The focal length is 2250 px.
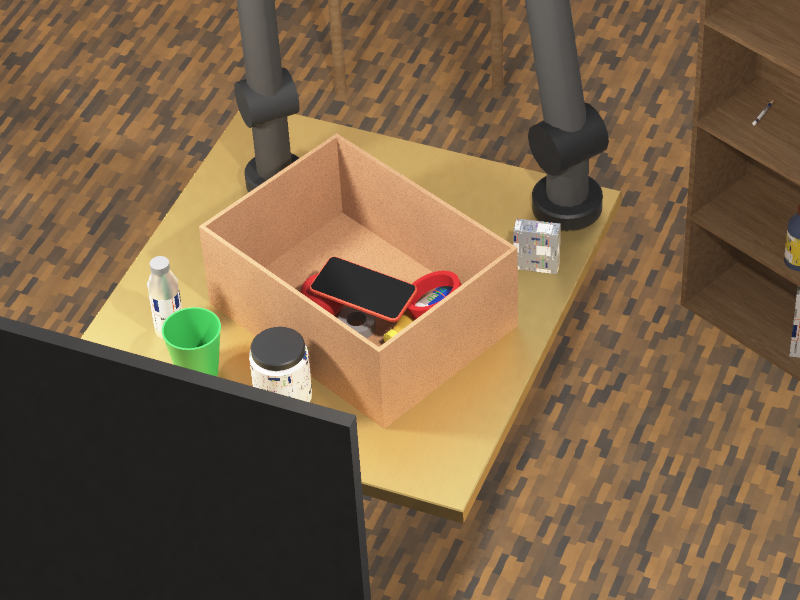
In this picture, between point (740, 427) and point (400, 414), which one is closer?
point (400, 414)

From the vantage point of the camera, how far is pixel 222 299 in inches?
141.49

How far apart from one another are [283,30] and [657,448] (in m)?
1.64

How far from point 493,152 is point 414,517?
1.12 metres

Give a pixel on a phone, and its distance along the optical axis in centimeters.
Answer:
[363, 289], 352.2 centimeters

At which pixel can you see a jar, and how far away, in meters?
(281, 363), 3.373 meters

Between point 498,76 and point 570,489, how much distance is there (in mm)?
1260

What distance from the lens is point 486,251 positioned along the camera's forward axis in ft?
11.51

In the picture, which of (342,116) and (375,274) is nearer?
(375,274)

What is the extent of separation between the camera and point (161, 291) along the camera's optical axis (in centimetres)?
350.7

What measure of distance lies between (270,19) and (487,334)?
606 millimetres

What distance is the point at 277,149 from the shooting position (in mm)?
3740

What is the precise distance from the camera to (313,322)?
3.41 meters

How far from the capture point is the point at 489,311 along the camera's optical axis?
3.48m

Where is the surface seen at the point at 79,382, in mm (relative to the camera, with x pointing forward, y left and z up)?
(2814, 401, -103)

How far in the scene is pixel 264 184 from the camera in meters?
3.58

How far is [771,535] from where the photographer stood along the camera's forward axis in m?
4.45

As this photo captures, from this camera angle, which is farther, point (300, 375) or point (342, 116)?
point (342, 116)

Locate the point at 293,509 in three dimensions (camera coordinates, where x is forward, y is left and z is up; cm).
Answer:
(282.2, 13.4, -26.3)
